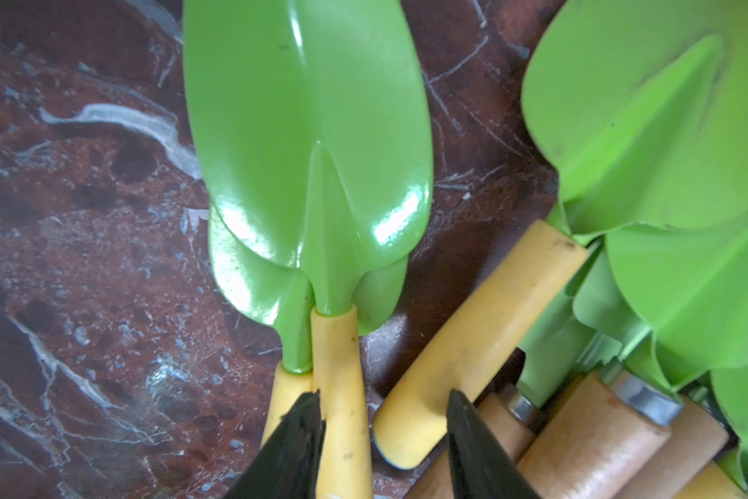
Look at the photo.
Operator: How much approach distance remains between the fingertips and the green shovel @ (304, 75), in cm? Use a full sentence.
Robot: The fingertips would draw even with the green shovel @ (304, 75) after a forward move of 2.8 centimeters.
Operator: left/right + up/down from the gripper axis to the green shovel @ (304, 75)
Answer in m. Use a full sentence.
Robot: To center the green shovel @ (304, 75) on the tool axis, the gripper moves 0.022 meters to the left and 0.093 meters up.
